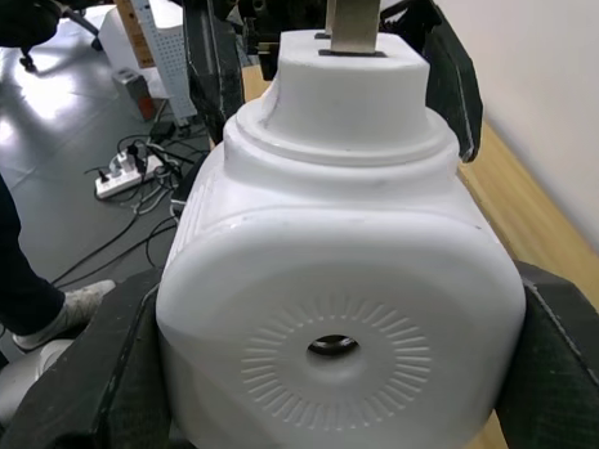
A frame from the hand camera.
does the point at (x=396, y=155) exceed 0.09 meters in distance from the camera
Nope.
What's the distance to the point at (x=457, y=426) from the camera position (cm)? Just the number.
8.5
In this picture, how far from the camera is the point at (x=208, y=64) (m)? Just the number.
0.143
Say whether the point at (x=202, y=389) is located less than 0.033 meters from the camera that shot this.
Nope.
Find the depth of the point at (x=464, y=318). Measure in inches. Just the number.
2.9
